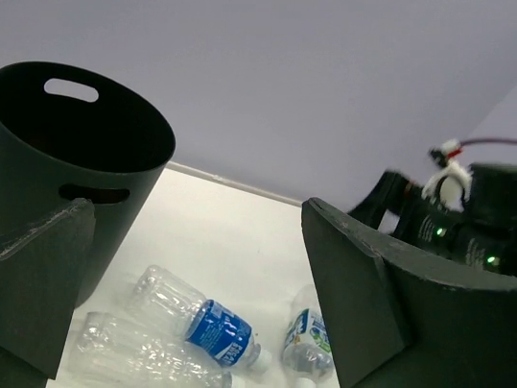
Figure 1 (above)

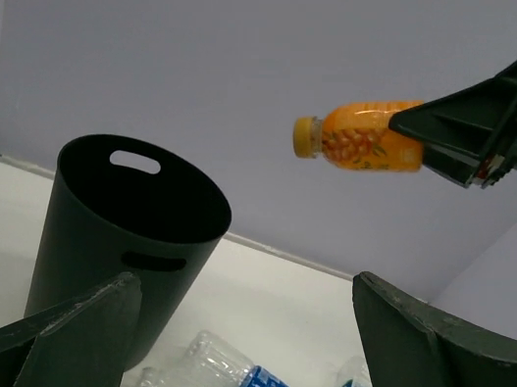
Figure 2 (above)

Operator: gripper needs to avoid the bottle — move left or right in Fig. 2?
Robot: left
